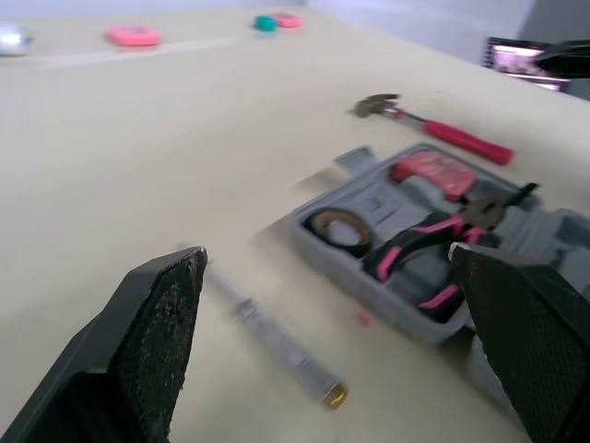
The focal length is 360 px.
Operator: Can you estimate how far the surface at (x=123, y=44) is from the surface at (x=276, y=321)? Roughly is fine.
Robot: 48 cm or so.
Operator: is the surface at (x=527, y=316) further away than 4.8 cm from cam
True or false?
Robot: true
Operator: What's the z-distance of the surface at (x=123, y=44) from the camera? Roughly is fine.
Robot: 49 cm or so.
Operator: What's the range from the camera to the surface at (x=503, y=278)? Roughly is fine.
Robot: It's 8 cm away.
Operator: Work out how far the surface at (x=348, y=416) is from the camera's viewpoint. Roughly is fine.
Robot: Approximately 16 cm.
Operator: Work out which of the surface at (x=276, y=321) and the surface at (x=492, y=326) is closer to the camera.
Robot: The closer one is the surface at (x=492, y=326).
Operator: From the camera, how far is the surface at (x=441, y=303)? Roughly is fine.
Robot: It's roughly 20 cm from the lens.
